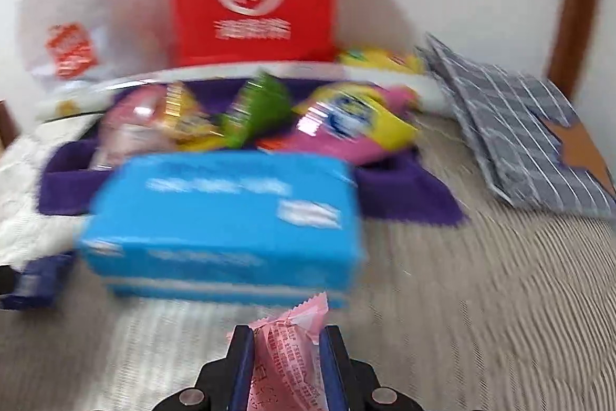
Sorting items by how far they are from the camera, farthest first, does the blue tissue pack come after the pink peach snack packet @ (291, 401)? no
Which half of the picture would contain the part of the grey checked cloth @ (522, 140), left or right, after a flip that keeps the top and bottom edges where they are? left
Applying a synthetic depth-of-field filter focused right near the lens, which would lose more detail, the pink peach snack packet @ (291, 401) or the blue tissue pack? the blue tissue pack
